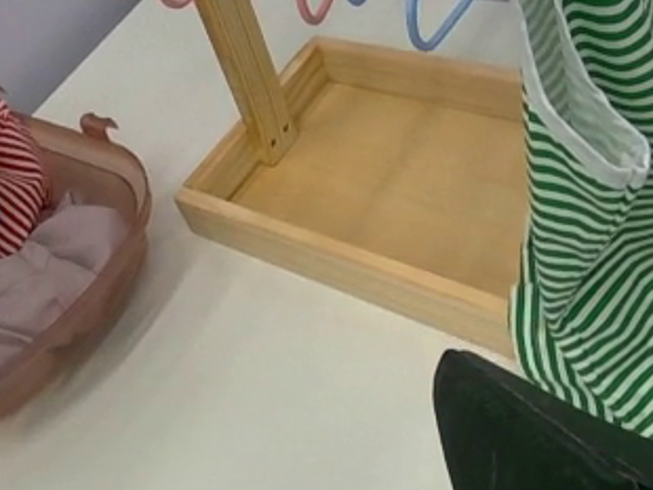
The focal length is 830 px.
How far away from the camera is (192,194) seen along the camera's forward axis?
740 mm

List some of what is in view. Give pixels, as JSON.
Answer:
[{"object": "light-blue hanger", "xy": [416, 11]}]

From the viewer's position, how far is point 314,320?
68.3cm

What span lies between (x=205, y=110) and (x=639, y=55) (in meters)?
0.584

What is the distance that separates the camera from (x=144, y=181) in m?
0.683

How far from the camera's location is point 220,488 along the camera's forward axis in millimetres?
605

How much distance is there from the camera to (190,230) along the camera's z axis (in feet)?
2.578

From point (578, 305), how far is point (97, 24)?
0.819 m

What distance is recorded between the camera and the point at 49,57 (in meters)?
1.037

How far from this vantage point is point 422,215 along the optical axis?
2.369ft

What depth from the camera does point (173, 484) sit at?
2.022ft

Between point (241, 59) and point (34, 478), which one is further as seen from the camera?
point (241, 59)

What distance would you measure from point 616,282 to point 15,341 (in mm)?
441

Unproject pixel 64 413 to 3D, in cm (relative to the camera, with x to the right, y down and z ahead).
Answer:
(-22.5, 14.5, 68.2)

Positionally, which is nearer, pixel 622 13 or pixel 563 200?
pixel 622 13

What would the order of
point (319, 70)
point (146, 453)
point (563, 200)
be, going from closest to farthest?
point (563, 200) → point (146, 453) → point (319, 70)

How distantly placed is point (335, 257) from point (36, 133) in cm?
33.0

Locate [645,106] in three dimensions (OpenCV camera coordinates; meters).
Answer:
(0.146, -0.064, 0.407)
